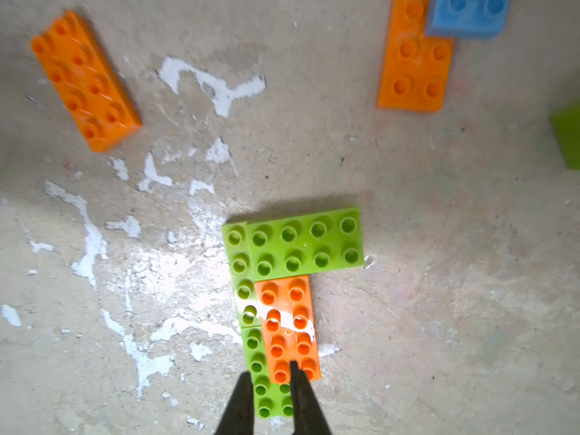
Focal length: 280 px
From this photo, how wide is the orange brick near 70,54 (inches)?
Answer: 1.3 inches
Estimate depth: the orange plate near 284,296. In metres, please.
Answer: 0.163 metres
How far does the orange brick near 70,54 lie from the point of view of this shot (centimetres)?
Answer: 15.3 centimetres
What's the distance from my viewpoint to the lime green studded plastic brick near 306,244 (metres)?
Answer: 0.154 metres
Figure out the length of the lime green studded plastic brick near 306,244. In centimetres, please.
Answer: 7.8 centimetres
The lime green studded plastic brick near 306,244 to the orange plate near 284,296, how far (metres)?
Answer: 0.032 metres
